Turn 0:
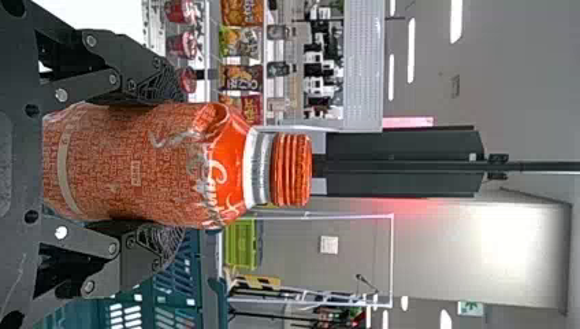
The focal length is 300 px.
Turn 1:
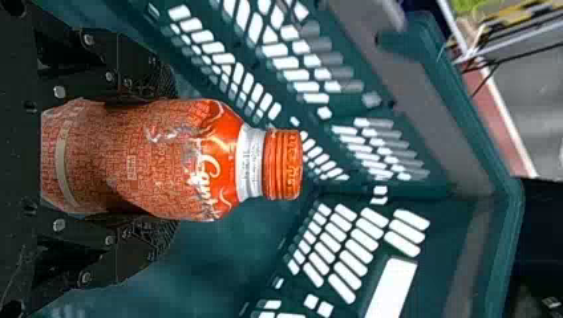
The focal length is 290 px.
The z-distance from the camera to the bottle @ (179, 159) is 0.13 m.
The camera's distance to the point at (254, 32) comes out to 0.23 m.
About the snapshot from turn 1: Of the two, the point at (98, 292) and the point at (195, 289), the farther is the point at (195, 289).
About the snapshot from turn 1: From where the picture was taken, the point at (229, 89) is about 0.32 m away.
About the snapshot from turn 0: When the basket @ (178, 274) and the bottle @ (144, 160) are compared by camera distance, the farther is the basket.
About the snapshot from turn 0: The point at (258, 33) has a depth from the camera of 1.53 m.
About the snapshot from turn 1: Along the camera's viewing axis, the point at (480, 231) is 0.22 m out.
